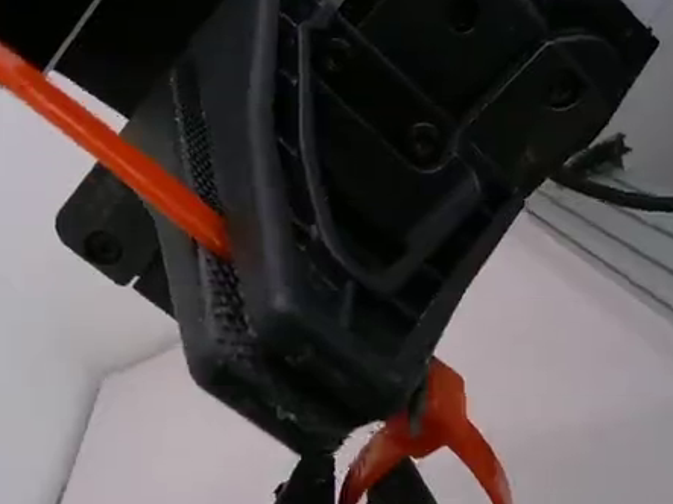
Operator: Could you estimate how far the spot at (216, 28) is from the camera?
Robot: 9.4cm.
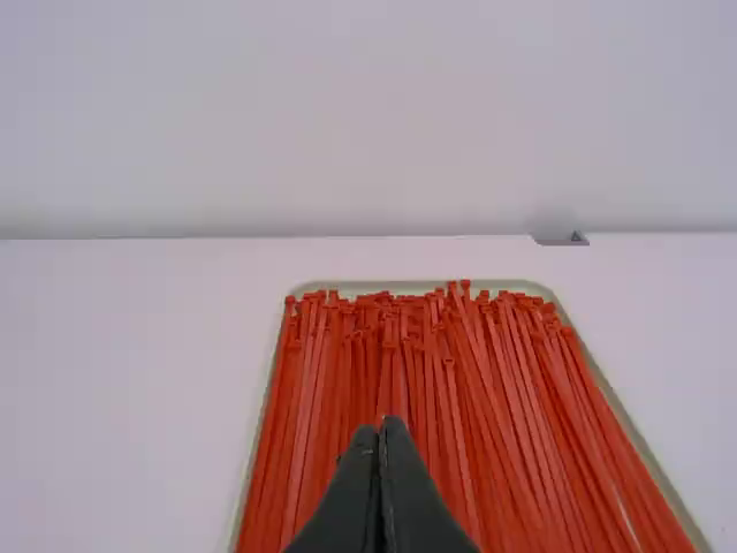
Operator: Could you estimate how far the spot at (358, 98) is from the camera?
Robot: 50.3cm.
